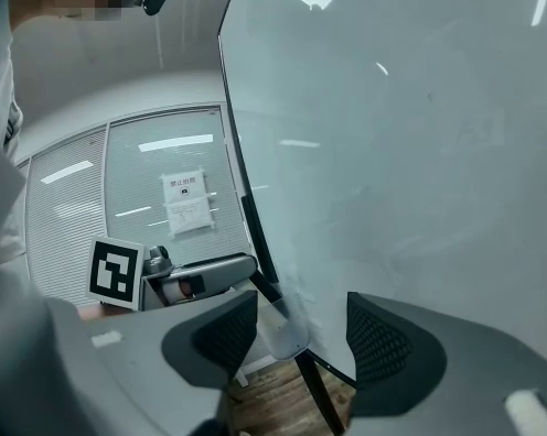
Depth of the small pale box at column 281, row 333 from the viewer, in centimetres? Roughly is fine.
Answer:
Approx. 20cm
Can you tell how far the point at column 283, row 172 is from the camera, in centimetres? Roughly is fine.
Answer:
Approx. 19cm
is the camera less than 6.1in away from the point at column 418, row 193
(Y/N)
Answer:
Y
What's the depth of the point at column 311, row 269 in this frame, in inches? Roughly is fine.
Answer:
Approx. 7in
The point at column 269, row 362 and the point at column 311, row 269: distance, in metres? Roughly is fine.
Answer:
Approx. 1.50m
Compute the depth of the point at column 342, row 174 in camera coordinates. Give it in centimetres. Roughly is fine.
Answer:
Approx. 12cm
